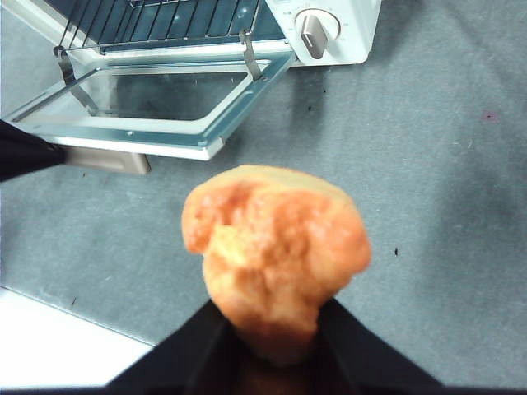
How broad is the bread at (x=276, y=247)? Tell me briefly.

Measured across, the bread at (x=276, y=247) comes to 4.3 cm.

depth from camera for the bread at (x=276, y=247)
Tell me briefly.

Measured from the camera, the bread at (x=276, y=247) is 8.4 cm away.

